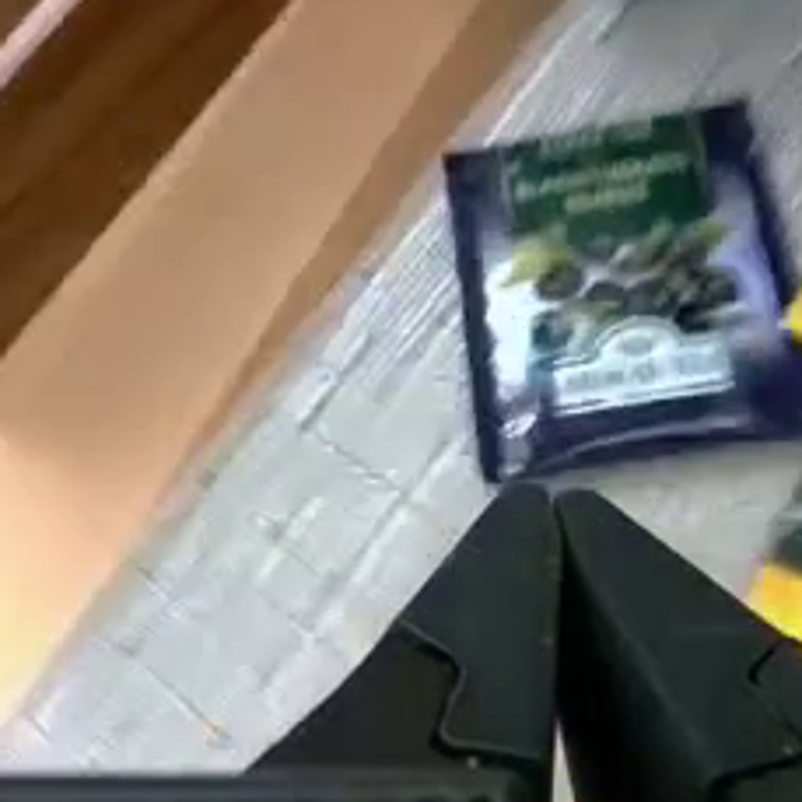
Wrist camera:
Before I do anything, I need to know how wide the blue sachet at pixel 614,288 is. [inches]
~2.6 inches
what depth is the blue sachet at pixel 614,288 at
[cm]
~23.4 centimeters
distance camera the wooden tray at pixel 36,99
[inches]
~9.7 inches
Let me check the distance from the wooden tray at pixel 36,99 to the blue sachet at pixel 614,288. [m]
~0.131 meters
